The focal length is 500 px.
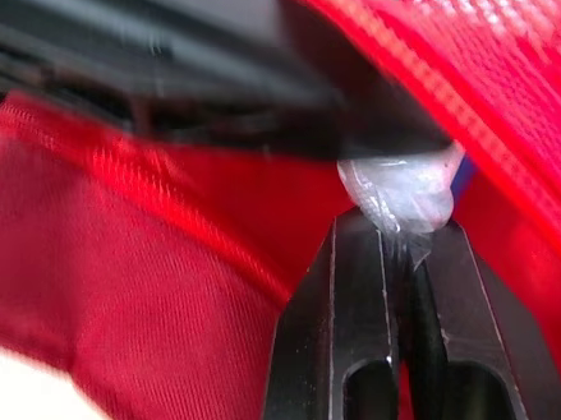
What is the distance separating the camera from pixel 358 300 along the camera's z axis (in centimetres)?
6.4

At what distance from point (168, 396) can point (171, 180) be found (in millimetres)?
46

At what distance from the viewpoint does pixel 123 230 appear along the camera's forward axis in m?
0.119

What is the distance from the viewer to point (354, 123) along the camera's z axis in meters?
0.063

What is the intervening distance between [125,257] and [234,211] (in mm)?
28

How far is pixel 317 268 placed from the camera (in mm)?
72

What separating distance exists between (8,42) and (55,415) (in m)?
0.084

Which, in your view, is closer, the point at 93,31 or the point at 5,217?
the point at 93,31

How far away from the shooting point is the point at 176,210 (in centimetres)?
11.4

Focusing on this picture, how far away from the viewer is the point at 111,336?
114 millimetres

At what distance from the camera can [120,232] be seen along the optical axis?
11.9 cm

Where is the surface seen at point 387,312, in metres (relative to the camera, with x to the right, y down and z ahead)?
(0.014, 0.013, 0.062)

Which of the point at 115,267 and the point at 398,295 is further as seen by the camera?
the point at 115,267

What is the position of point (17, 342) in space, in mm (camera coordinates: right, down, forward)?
(-58, 30, 117)

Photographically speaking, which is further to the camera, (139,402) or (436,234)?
(139,402)

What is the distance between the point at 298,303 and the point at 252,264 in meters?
0.042

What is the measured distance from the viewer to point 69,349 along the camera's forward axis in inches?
4.55

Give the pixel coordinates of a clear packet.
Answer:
[401,189]
